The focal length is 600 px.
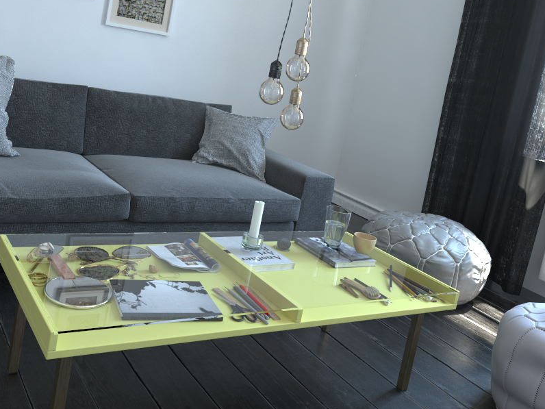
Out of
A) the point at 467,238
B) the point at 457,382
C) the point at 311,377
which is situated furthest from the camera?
the point at 467,238

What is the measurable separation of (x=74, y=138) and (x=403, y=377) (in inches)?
78.9

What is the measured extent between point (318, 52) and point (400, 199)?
1.23 meters

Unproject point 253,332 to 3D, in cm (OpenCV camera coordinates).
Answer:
(-5, 34, 169)

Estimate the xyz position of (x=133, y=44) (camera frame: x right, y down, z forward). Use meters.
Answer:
(-0.87, -0.98, 3.62)

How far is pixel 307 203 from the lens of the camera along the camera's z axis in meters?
3.28

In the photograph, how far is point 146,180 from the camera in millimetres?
2848

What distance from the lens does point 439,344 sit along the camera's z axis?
274cm

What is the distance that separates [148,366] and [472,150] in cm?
247

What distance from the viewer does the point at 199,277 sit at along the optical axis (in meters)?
11.2

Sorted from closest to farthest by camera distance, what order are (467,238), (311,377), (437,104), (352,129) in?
(311,377), (467,238), (437,104), (352,129)

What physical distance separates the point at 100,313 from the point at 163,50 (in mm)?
7813

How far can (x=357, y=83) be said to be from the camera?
15.5ft

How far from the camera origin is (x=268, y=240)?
12.2 m

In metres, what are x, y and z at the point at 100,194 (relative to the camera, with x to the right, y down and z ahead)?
(-0.74, -0.04, 2.58)

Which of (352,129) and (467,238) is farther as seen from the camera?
(352,129)

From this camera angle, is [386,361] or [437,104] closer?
[386,361]

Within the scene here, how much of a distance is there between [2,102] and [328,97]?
2556 millimetres

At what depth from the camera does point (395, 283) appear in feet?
35.1

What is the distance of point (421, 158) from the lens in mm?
4224

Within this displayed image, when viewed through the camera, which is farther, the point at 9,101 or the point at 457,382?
the point at 9,101

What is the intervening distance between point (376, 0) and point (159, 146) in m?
2.21

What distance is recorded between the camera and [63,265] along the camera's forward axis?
10.9 m
